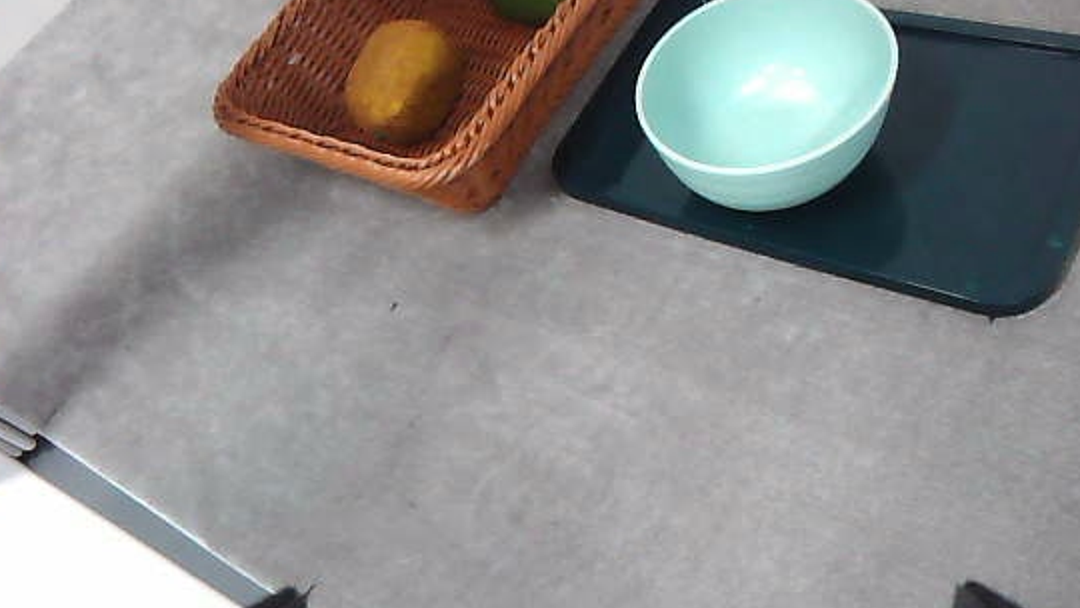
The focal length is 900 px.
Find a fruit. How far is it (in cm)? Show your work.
Position in the image: (407, 75)
Edges: (379, 135), (433, 26)
Span in pixels = √((433 − 379)² + (135 − 26)²) = 122 px
True span ≈ 6.9 cm
Distance = focal length × true span / span in pixels = 900 × 6.9 / 122 = 50.9 cm
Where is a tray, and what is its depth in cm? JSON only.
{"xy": [967, 205], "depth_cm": 41.9}
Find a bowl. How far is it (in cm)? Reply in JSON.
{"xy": [763, 95], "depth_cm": 46.9}
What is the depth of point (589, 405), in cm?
42.3
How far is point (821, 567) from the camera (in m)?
0.36
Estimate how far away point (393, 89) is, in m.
0.50
